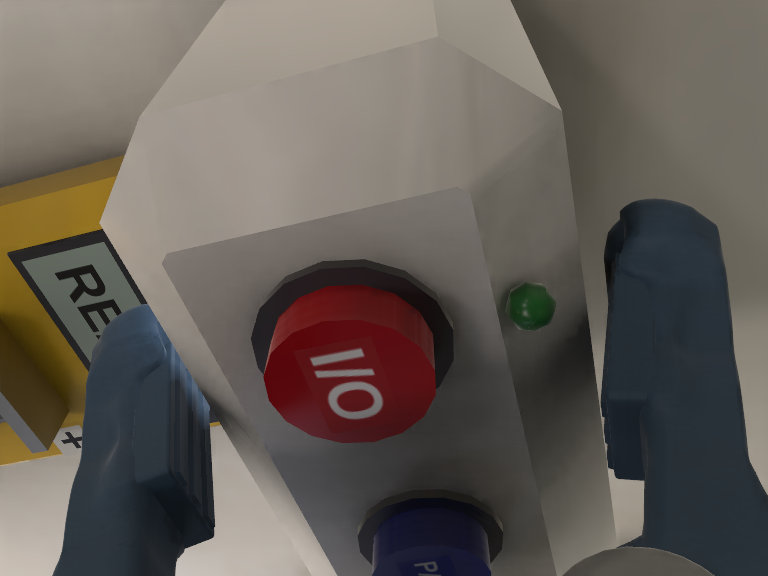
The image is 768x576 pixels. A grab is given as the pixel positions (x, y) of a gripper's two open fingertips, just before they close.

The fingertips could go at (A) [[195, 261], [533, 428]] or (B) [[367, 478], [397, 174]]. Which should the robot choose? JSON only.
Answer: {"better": "B", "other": "blocked"}

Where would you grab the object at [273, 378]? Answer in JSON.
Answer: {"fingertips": [[327, 230], [374, 444]]}

